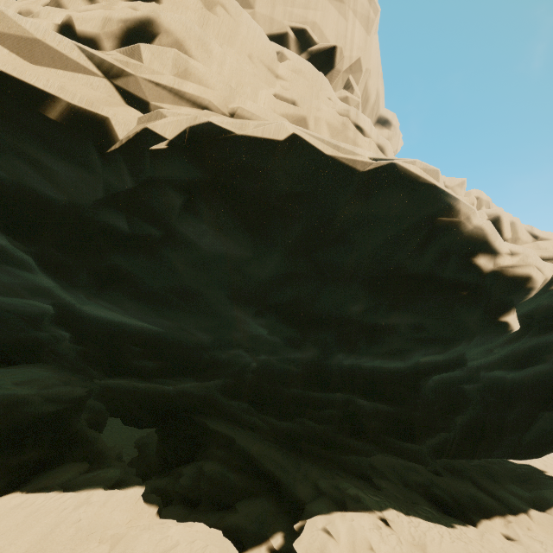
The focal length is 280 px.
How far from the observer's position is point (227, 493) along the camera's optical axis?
30.3 ft

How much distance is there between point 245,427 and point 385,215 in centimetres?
1185

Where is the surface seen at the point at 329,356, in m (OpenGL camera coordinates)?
(1.56, -2.35, -8.12)

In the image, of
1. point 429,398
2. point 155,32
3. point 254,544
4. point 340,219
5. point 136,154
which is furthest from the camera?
point 429,398

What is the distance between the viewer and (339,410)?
395 inches

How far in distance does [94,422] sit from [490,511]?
1532cm

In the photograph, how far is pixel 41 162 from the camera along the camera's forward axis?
4.86 m

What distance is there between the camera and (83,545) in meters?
4.39

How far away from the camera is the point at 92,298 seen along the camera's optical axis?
6.63 metres

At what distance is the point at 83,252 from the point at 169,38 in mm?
4773

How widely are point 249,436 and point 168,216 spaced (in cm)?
1037

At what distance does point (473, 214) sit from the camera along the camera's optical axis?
5.44 metres

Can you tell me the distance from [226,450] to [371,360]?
22.7 ft

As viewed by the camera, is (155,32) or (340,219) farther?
(155,32)

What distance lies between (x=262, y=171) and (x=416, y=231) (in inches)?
129

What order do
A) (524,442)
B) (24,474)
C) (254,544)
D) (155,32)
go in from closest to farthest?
(155,32) < (24,474) < (254,544) < (524,442)

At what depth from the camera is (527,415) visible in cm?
1153

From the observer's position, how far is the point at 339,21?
17.4m

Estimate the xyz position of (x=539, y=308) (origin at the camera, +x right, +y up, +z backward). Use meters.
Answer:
(7.61, -0.91, -8.00)

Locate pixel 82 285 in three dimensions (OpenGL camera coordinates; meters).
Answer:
(-4.41, -0.21, -6.28)

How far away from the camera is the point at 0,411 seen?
21.2 ft

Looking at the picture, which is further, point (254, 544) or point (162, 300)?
point (254, 544)

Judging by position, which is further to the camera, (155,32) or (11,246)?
(11,246)
